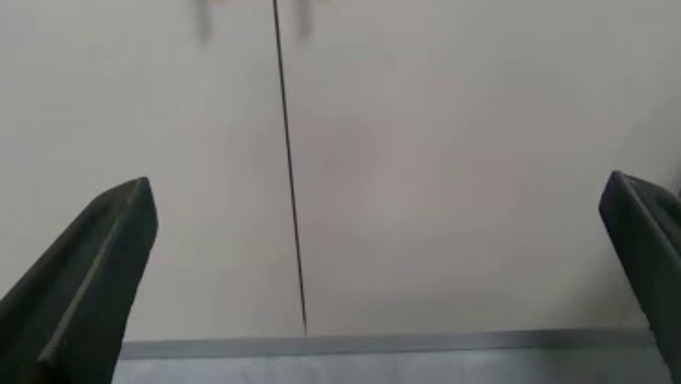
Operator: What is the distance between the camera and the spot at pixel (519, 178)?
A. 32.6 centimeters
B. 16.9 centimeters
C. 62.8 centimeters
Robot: C.
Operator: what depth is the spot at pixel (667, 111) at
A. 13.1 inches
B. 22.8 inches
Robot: B.
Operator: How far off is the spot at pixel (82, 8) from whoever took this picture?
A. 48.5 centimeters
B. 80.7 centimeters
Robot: A.
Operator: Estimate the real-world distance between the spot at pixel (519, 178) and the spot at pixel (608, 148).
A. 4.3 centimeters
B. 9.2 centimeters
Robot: B.
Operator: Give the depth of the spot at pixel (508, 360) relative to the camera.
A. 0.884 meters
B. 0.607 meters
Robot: A.
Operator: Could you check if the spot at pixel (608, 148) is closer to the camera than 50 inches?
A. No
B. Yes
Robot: B.
